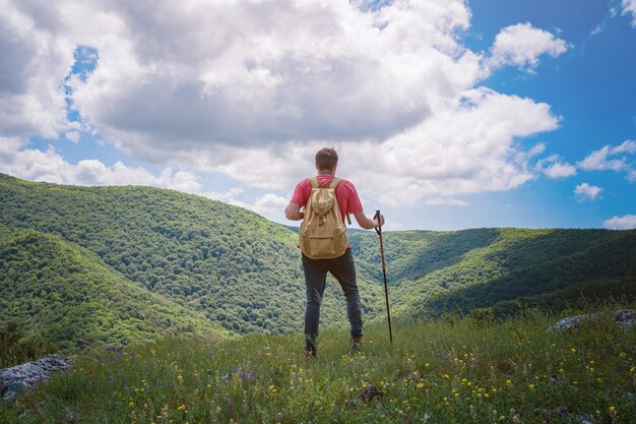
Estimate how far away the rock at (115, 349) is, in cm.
736.3
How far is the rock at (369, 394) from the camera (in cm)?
335.2
